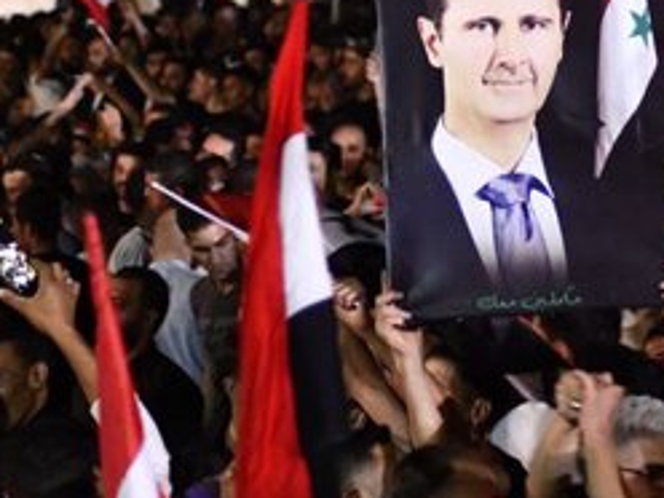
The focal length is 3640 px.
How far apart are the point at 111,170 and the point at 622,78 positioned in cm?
818

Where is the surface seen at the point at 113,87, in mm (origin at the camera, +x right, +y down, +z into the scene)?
(-1346, -1001, 22650)

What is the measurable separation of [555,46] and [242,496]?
265 cm

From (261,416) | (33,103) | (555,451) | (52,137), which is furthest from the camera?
(33,103)

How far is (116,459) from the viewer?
7.23 metres

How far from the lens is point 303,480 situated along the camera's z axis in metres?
6.78

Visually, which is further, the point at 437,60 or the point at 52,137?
the point at 52,137

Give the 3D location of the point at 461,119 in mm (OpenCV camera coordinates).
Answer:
(325, -325, 9125)

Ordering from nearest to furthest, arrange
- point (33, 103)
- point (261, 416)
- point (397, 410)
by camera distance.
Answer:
point (261, 416) < point (397, 410) < point (33, 103)

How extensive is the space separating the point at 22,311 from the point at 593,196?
2288mm

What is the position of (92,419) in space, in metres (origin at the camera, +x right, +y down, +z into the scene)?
(-0.69, 0.49, 10.50)

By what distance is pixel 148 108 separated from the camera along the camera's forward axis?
71.5 feet

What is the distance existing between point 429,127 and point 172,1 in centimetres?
3733

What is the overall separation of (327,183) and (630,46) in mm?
6491

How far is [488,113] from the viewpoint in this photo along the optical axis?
911 centimetres

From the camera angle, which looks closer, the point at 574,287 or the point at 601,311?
the point at 574,287

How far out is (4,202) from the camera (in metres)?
13.8

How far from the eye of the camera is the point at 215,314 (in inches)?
475

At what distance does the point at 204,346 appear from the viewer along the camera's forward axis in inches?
470

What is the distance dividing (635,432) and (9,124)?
1424cm

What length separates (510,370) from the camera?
10.9m

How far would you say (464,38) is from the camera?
29.9ft

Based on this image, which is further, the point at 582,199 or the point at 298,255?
the point at 582,199
